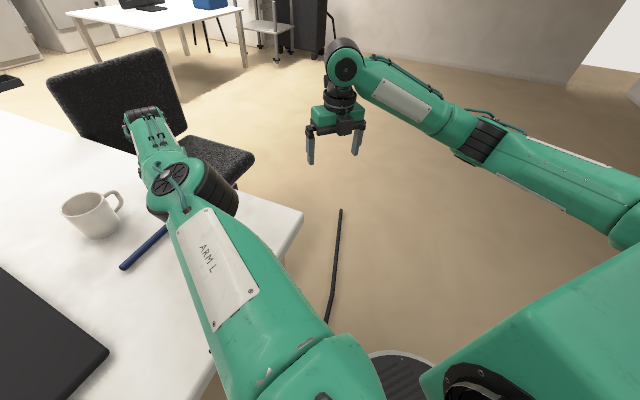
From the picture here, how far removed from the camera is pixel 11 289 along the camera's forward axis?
513mm

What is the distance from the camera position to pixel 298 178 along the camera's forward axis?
2008mm

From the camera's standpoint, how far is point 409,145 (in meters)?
2.442

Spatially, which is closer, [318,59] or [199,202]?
[199,202]

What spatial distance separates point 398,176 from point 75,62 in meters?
4.537

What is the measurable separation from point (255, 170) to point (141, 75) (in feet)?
3.469

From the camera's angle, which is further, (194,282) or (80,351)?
(80,351)

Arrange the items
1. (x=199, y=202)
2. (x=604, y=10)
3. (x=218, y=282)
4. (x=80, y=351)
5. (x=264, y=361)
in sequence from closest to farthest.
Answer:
(x=264, y=361)
(x=218, y=282)
(x=199, y=202)
(x=80, y=351)
(x=604, y=10)

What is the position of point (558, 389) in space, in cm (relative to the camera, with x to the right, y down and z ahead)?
(12.4, 9.9, 13.3)

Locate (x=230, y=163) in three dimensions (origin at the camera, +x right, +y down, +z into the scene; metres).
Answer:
(-0.432, -0.176, 1.228)

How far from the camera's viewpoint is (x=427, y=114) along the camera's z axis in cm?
52.5

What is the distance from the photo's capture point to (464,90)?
3.528 m

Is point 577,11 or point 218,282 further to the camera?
point 577,11

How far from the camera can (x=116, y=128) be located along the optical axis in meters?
1.023

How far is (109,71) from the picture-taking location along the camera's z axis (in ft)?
3.089

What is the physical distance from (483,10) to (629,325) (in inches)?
197.11

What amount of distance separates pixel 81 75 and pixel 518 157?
4.284ft

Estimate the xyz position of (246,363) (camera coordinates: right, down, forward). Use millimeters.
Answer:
(-52, 116, 181)

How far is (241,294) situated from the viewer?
0.214 metres

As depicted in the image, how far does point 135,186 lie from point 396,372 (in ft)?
3.448

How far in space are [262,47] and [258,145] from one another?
9.689ft

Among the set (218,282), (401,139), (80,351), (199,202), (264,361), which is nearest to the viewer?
(264,361)

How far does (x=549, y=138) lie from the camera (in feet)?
8.830
